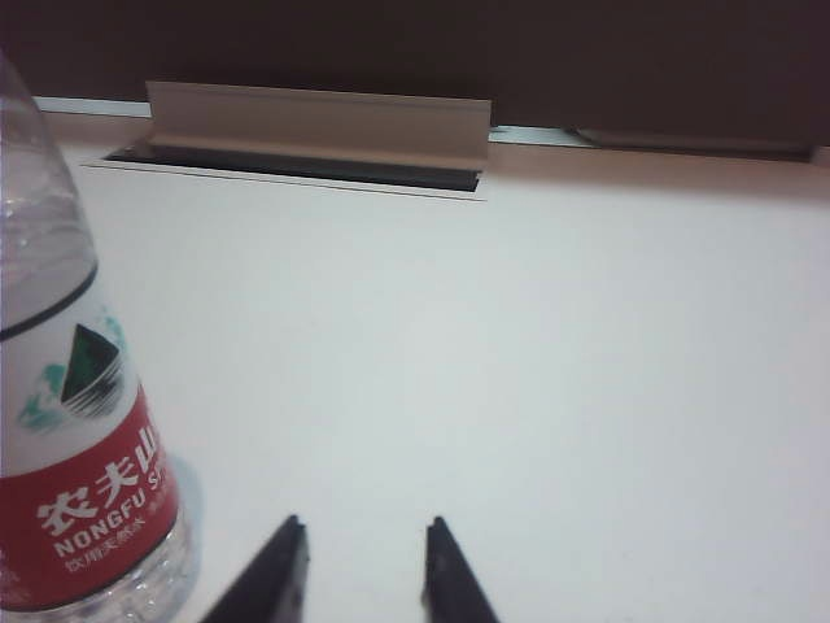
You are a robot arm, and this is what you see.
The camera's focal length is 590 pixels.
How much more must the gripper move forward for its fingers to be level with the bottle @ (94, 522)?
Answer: 4.7cm
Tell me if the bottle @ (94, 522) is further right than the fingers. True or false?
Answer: False
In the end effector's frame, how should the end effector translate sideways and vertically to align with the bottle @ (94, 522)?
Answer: Left 8.5cm and down 5.6cm
